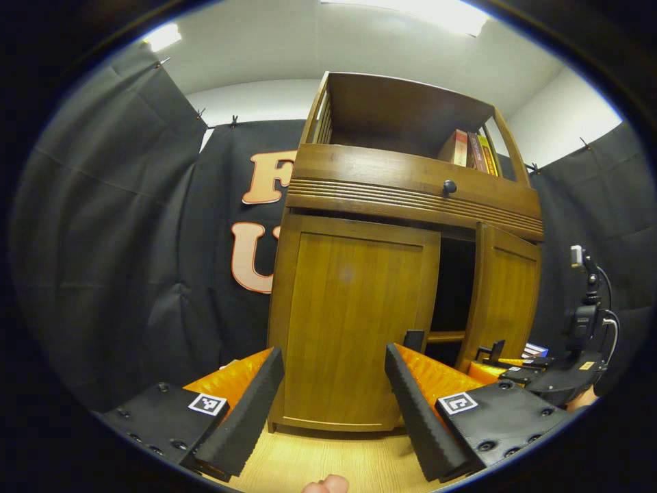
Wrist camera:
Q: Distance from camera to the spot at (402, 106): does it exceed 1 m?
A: No
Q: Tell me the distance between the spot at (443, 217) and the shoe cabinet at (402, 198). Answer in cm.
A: 8.2 cm
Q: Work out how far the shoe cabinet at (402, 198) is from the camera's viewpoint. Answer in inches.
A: 13.8 in
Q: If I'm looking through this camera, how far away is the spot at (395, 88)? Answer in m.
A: 0.515 m
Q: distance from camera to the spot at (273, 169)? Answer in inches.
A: 36.4 in
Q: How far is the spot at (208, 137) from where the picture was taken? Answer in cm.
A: 100.3 cm
